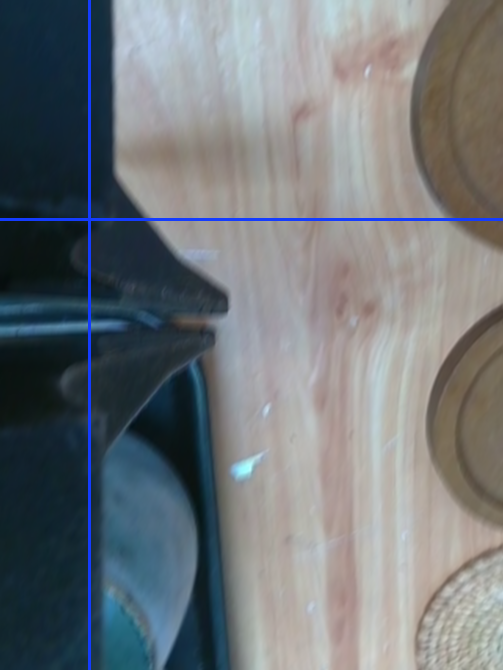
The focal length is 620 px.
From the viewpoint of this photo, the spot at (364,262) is twenty-three centimetres away.
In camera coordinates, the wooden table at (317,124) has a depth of twenty-two centimetres.
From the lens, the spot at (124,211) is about nine centimetres away.
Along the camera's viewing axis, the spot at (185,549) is twenty-one centimetres out.
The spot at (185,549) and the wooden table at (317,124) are sixteen centimetres apart.
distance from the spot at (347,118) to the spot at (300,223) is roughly four centimetres
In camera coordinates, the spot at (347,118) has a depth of twenty-two centimetres.
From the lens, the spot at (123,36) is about twenty-one centimetres away.
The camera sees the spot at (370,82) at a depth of twenty-one centimetres.
